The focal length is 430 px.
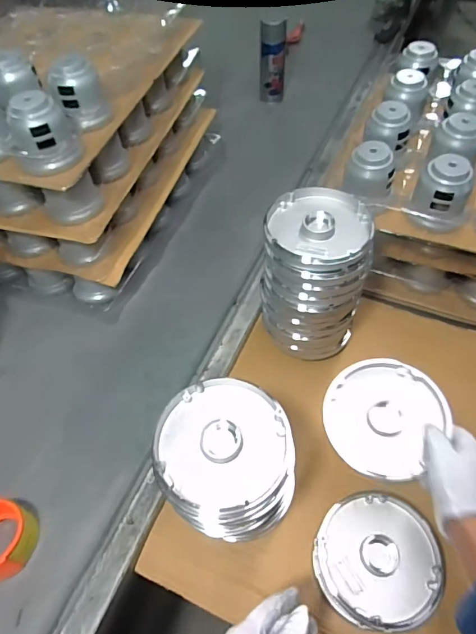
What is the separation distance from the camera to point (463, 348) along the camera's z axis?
0.724m

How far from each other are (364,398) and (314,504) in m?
0.178

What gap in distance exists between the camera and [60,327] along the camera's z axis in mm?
769

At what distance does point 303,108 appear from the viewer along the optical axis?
1.178 m

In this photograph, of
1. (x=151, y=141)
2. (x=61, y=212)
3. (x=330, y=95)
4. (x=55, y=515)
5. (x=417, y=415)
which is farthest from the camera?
(x=330, y=95)

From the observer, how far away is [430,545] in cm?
51.9

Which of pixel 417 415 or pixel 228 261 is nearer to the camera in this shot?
pixel 417 415

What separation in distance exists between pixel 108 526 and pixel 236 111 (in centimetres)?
106.1

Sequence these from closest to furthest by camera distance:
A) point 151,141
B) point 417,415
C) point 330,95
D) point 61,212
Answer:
point 417,415, point 61,212, point 151,141, point 330,95

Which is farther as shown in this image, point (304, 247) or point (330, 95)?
point (330, 95)

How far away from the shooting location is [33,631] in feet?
1.729

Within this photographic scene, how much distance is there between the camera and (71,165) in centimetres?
60.9

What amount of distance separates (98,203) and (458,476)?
2.020ft

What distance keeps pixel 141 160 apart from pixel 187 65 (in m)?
0.288

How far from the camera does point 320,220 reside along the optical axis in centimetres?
56.6

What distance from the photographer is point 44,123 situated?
1.867ft

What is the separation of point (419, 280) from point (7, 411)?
0.733m

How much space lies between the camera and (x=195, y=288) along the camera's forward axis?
0.808m

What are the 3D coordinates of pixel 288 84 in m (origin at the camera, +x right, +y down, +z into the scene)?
(0.138, -0.641, 1.191)

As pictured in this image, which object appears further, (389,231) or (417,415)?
(389,231)

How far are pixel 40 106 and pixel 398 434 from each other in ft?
2.019

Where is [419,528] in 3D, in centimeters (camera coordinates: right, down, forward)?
(22.1, 25.9, 52.8)

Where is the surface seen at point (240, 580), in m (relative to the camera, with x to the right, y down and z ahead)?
(0.003, 0.341, 0.558)
